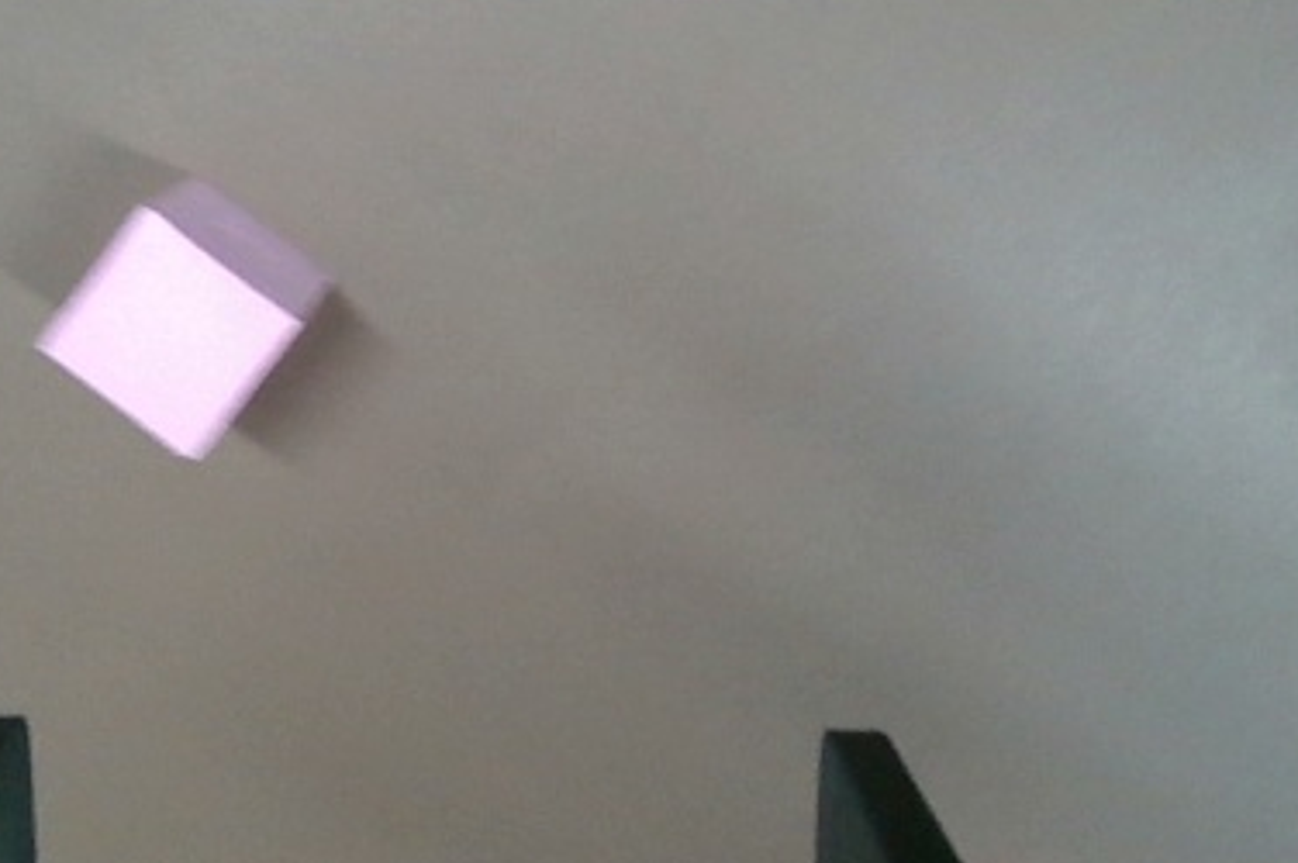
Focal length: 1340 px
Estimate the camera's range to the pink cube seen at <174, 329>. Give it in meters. 0.429 meters.
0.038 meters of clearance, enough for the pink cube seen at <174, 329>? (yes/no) No.
